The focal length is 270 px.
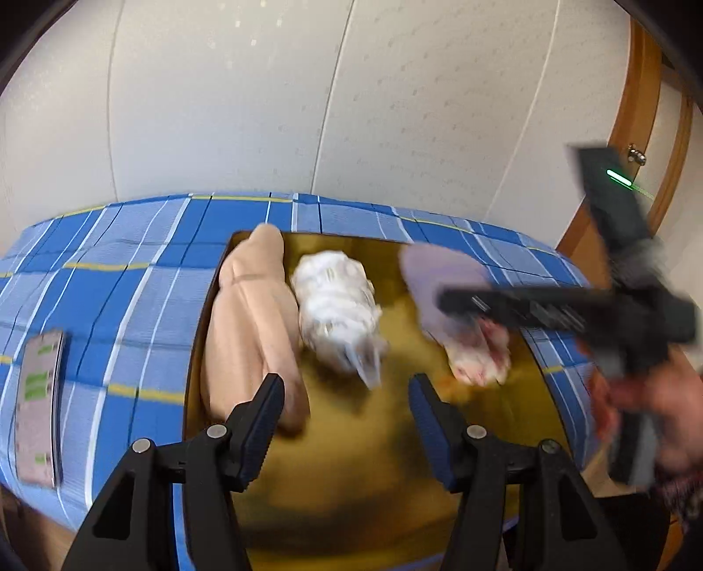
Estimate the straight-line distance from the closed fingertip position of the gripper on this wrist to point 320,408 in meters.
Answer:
0.078

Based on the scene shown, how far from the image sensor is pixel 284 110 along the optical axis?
1.217ft

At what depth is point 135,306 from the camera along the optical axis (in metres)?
0.215

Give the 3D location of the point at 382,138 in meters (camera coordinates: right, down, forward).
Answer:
(0.066, -0.306, 0.433)

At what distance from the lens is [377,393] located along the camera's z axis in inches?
8.26

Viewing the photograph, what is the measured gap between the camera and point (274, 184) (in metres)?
0.465

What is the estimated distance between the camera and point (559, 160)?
0.467 metres

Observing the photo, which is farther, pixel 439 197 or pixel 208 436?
pixel 439 197

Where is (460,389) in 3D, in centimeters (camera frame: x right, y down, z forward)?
(10.4, 8.0, 22.3)

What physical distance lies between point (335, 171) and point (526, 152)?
1.491 ft

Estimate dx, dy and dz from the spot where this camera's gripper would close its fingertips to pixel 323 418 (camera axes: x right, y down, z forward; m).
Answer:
(-0.017, 0.051, 0.057)

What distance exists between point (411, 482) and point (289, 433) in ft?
0.316

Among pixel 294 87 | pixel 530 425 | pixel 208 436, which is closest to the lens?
pixel 208 436

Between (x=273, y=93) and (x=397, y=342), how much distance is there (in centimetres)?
43.8

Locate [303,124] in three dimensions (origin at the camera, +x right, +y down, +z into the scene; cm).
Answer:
(-7.7, -31.2, 39.6)

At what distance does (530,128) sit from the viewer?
0.411 m

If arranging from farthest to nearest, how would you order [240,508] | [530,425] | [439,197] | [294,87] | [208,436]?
[439,197] → [294,87] → [530,425] → [240,508] → [208,436]

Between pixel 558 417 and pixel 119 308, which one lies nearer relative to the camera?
pixel 558 417

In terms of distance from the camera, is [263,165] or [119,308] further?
[263,165]

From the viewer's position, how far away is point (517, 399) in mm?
204

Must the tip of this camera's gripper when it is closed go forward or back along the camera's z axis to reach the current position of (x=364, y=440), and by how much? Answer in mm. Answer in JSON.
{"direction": "forward", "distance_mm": 50}

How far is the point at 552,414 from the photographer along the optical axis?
0.530ft

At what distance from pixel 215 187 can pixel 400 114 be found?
37.3cm

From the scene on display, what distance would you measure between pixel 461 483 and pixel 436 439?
19 millimetres

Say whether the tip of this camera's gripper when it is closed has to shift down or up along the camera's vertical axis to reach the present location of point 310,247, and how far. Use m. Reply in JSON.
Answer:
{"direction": "up", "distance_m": 0.089}

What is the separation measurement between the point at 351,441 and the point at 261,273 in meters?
0.143

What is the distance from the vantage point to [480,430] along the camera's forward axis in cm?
7.2
